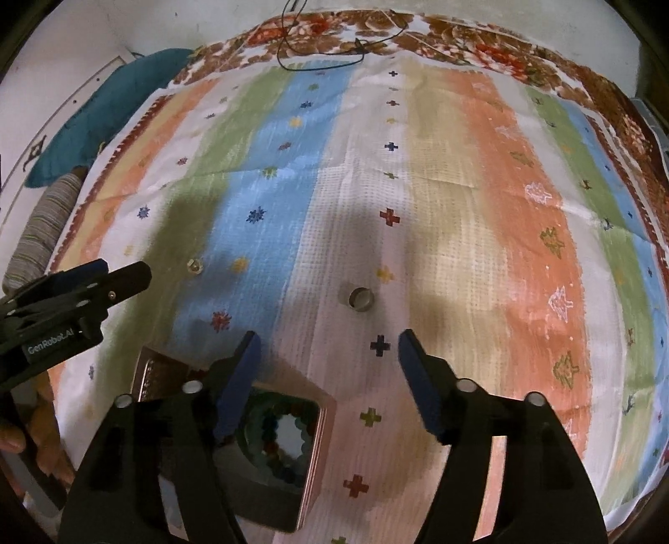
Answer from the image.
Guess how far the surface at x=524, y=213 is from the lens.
218 mm.
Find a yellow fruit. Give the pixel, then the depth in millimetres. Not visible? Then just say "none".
none
